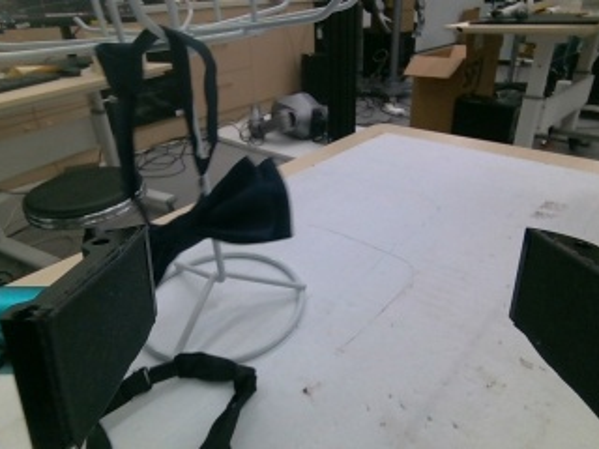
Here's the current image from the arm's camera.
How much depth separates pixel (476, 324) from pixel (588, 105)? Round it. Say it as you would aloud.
Two hundred forty-eight centimetres.

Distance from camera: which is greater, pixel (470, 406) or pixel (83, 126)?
Pixel (83, 126).

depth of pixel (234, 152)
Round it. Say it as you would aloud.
Two hundred fifty centimetres.

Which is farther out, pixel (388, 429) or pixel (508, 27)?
Pixel (508, 27).

